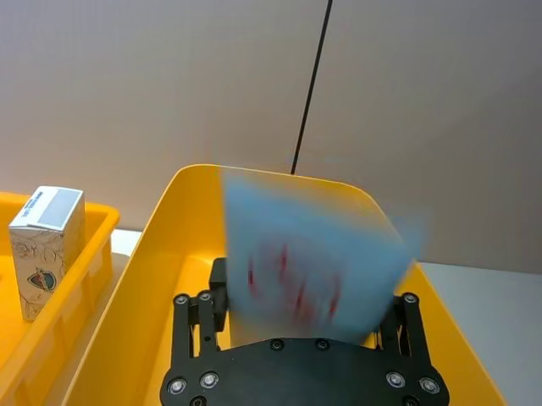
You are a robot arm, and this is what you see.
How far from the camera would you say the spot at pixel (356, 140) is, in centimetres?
37.9 centimetres from the camera.
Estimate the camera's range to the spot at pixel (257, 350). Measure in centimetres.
Close to 11.7 centimetres.
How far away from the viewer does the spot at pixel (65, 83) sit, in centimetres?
About 33.3 centimetres from the camera.
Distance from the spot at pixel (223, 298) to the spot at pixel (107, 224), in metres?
Roughly 0.203 metres.
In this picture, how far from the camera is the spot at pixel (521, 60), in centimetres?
Its depth is about 34.2 centimetres.
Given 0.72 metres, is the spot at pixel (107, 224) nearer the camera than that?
yes
